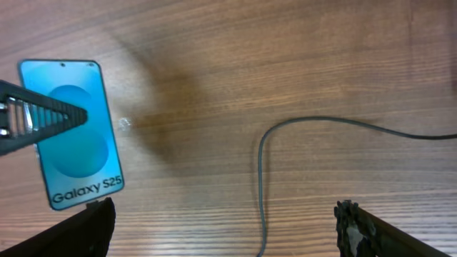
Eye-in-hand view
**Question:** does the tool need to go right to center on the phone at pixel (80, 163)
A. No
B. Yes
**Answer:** A

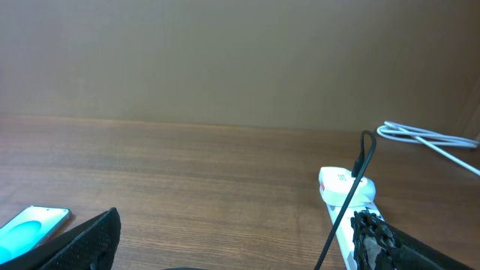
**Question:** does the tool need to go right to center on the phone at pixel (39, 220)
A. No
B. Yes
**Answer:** A

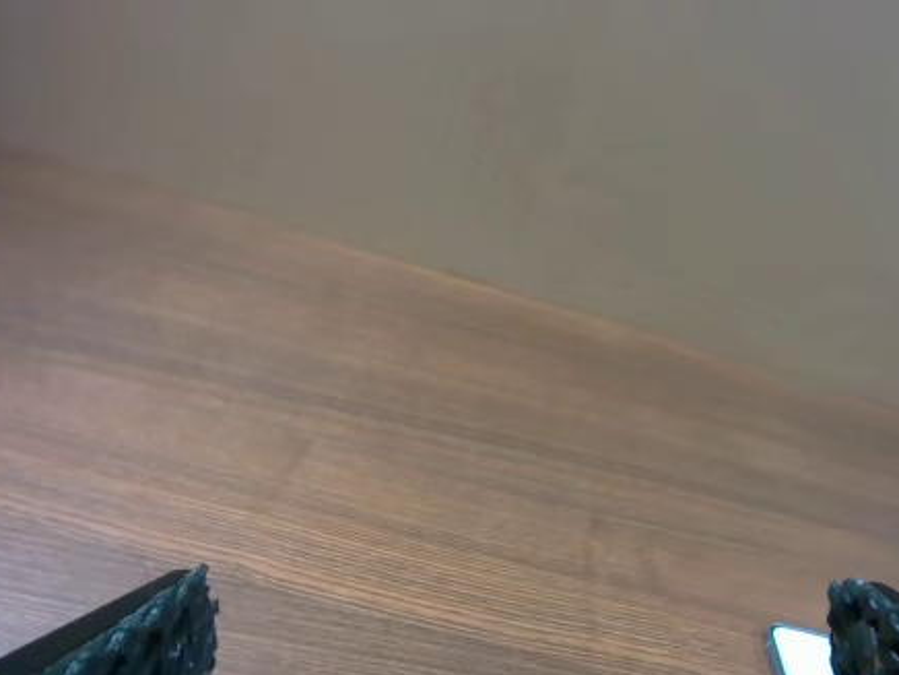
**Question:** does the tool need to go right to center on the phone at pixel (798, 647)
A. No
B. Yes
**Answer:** B

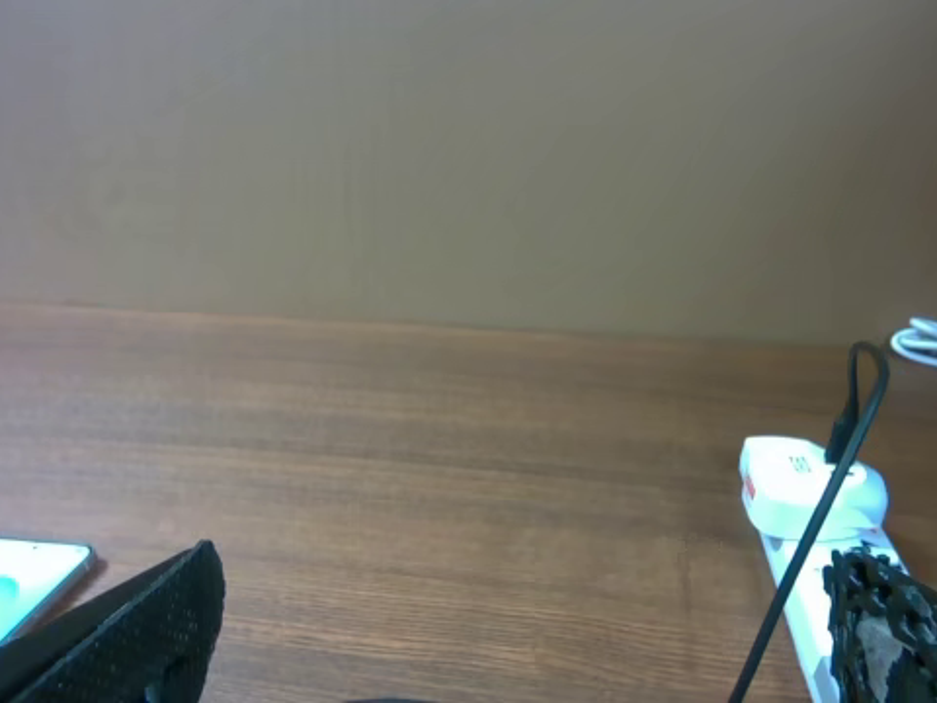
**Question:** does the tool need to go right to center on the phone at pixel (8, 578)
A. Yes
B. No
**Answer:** B

